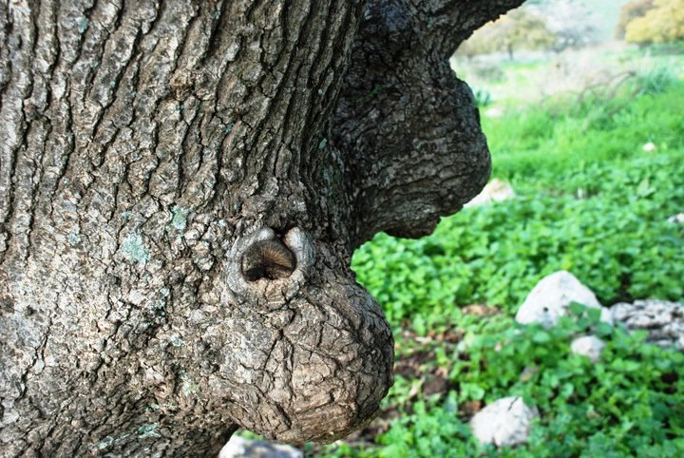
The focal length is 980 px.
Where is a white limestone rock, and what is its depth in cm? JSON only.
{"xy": [557, 300], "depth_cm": 381.3}
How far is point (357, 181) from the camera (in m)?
2.493
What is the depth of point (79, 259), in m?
2.169
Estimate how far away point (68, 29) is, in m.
2.026
